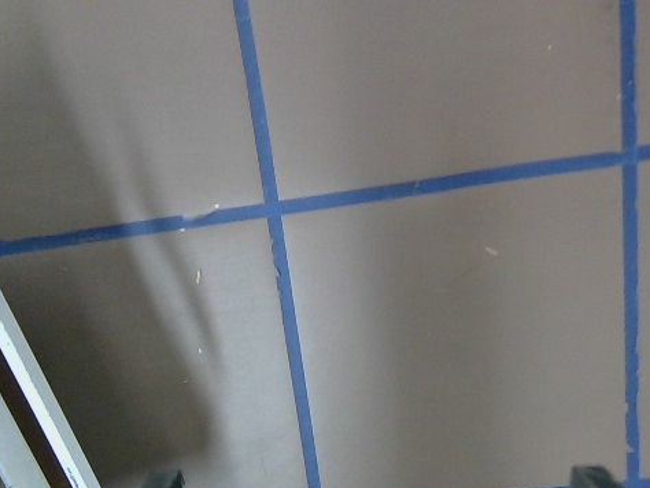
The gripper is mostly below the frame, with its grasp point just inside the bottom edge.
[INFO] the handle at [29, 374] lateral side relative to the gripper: left
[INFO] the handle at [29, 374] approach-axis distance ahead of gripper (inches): 5.7
